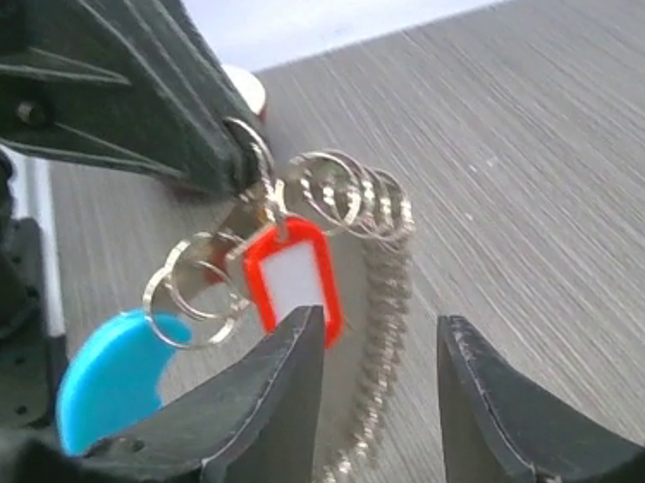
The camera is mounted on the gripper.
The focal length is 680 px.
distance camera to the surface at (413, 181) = 51.8 cm
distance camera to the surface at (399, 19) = 76.9 cm
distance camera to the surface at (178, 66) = 17.0 cm
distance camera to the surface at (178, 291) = 17.7 cm
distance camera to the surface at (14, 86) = 19.6 cm
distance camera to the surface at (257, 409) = 9.1 cm
